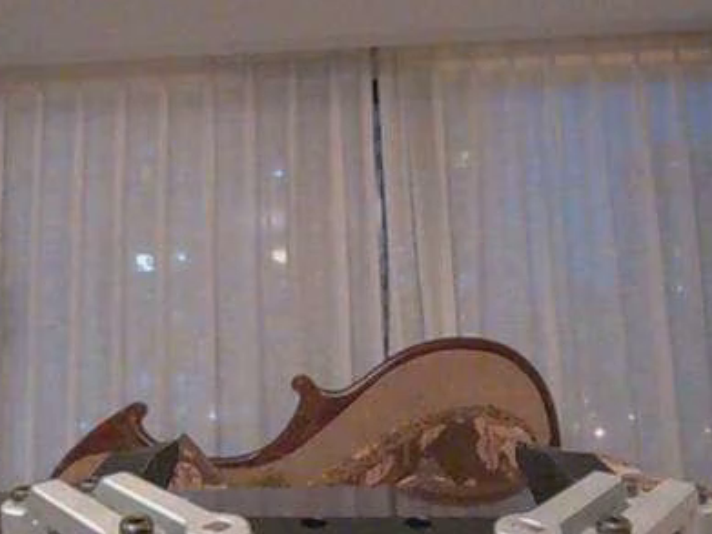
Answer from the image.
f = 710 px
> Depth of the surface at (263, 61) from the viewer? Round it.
Roughly 126 in.
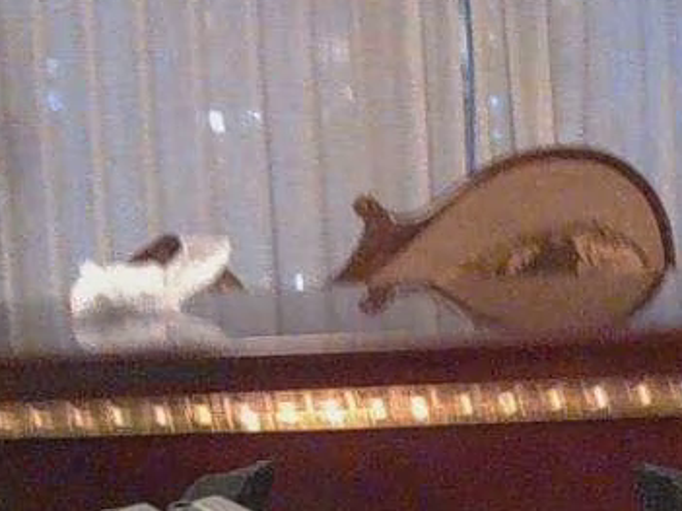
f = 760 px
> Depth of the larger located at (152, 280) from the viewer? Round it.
Roughly 26 in.
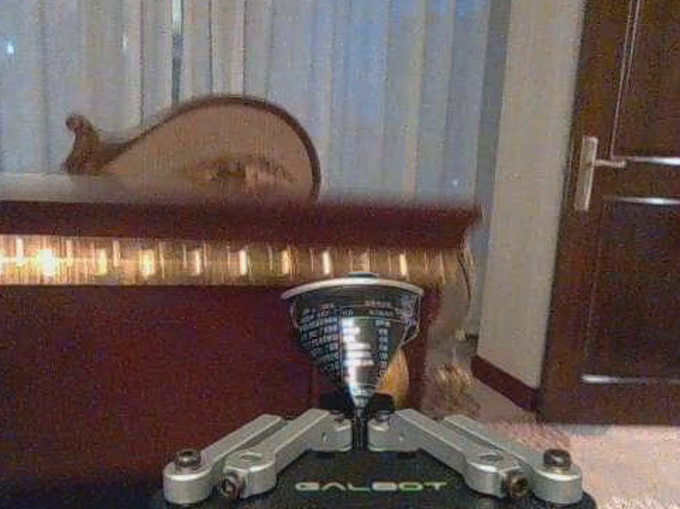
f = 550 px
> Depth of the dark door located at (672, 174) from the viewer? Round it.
Roughly 74 in.
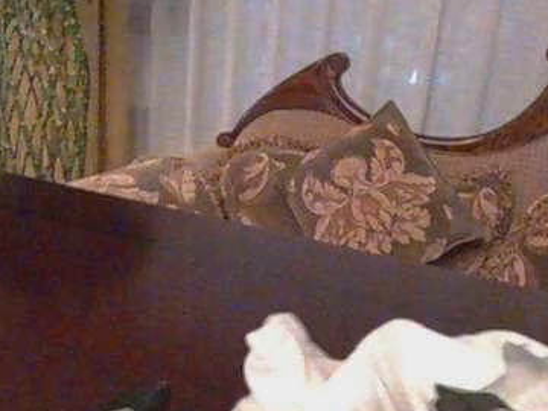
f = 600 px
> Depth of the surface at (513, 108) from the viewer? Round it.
Roughly 82 in.
